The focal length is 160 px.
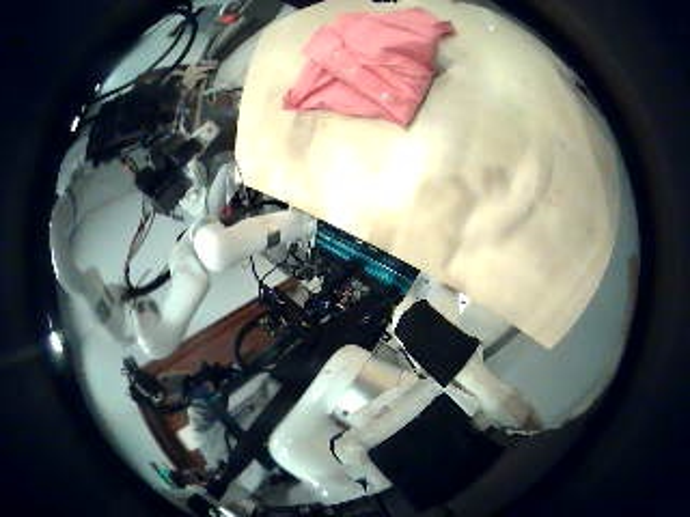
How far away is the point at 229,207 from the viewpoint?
1298 mm

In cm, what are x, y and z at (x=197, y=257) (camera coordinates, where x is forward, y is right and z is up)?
(30.3, -33.1, -0.8)

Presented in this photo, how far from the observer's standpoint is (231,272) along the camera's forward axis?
174.9 cm

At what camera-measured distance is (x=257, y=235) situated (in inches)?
14.62

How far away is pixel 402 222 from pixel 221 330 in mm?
1721

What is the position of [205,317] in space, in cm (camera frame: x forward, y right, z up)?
(122.5, -128.9, -61.7)

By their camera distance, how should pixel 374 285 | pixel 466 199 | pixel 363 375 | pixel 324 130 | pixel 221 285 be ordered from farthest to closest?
1. pixel 221 285
2. pixel 374 285
3. pixel 324 130
4. pixel 466 199
5. pixel 363 375

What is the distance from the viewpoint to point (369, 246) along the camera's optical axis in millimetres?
428

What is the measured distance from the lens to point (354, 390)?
0.146 m

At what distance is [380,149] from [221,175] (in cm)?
138.5

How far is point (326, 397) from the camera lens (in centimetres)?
14.8

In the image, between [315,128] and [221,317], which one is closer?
[315,128]

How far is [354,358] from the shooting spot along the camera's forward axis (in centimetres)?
18.1

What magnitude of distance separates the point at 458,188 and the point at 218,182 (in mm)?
1552

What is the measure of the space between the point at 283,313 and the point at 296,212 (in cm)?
30.8

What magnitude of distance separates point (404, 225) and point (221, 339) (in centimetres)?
171.9

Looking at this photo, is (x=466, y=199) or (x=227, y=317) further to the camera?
(x=227, y=317)

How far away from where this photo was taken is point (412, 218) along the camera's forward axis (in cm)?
28.7

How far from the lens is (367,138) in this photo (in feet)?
0.900

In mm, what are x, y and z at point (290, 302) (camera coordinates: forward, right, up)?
(295, -93, -92)

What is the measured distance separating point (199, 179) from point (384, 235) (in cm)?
151.0

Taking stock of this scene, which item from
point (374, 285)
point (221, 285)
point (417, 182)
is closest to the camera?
point (417, 182)

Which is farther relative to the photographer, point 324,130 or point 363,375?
point 324,130
